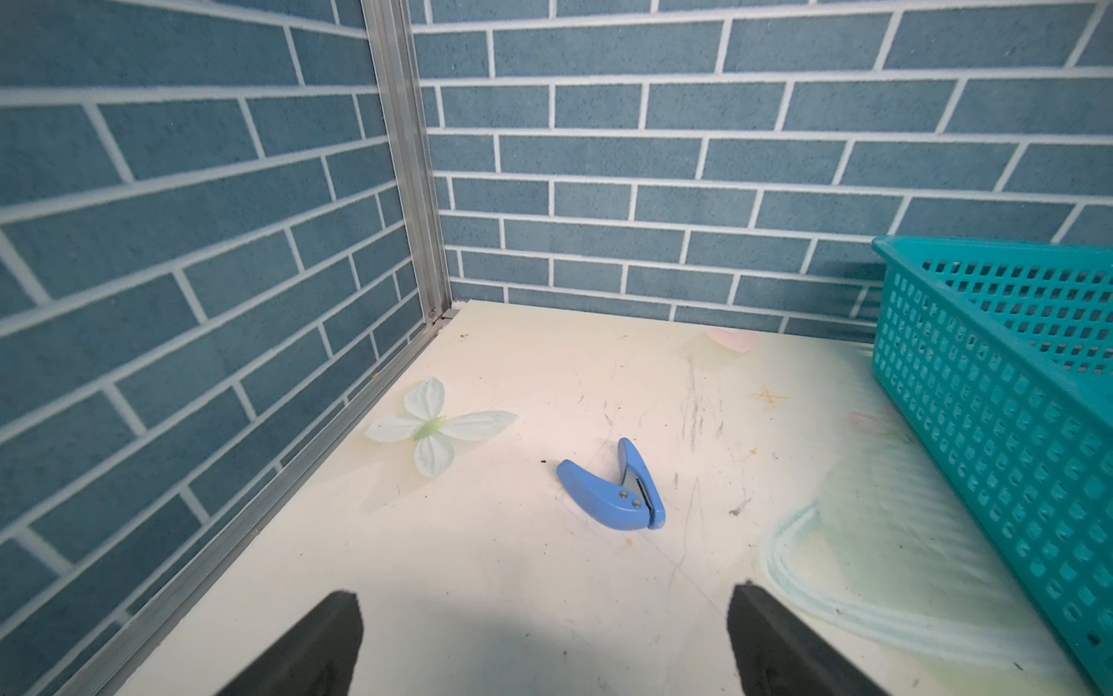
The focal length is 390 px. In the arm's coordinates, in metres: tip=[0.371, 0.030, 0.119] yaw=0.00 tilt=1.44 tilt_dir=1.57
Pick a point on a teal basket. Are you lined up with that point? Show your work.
Teal basket: pixel (995, 327)
Spot straight below the gripper: below the picture
Gap right in the picture ≈ 0.247 m
Gap up in the picture ≈ 0.138 m
Picture right, in the arm's axes = (cos(yaw), sin(yaw)) = (cos(0.00), sin(0.00)) = (1.000, 0.000)
Picture up, in the arm's axes = (-sin(yaw), cos(yaw)) = (0.000, 1.000)
Move = gap right × picture right + gap up × picture up = 0.247 × (1.000, 0.000) + 0.138 × (0.000, 1.000) = (0.247, 0.138) m
Target = tip + move = (0.371, 0.030) + (0.247, 0.138) = (0.618, 0.168) m
Length of the move = √(0.247² + 0.138²) = 0.283 m
Lined up (within 0.02 m)? 0.283 ≥ 0.02, so no
